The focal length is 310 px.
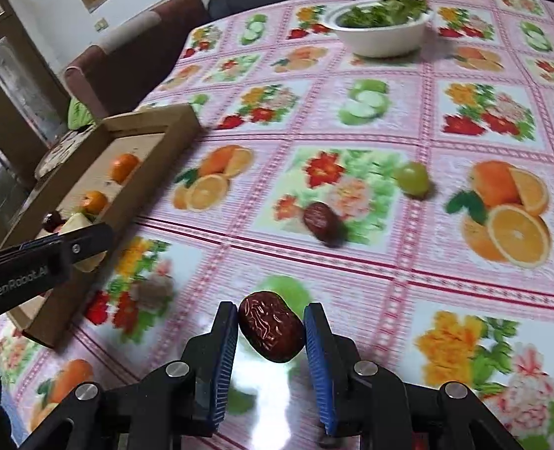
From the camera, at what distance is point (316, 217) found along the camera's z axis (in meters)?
0.190

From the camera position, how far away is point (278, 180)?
248 millimetres

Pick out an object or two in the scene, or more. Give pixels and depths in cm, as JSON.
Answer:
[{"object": "wrinkled red date", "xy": [272, 328], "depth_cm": 11.3}, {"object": "fruit-print tablecloth", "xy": [435, 288], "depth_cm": 15.0}, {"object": "loose green grape", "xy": [412, 177], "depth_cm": 18.4}]

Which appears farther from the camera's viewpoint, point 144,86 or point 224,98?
point 144,86

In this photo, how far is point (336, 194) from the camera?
0.218 m

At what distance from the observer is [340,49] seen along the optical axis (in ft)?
1.270

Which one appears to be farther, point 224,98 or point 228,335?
point 224,98

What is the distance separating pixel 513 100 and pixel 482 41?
0.561 feet

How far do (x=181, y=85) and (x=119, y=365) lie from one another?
0.464 meters

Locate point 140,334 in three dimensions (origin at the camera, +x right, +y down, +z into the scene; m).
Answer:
(-0.096, 0.077, 0.190)

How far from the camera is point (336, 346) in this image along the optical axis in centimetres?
8.7

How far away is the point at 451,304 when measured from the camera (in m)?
0.140

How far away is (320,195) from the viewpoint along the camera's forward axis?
222 millimetres

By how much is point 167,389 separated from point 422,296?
0.136 metres

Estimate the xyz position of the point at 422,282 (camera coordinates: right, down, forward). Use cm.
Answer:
(8.1, 3.1, 15.5)

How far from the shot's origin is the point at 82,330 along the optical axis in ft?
0.685

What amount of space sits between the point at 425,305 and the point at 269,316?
86mm

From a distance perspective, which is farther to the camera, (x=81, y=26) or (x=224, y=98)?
(x=81, y=26)
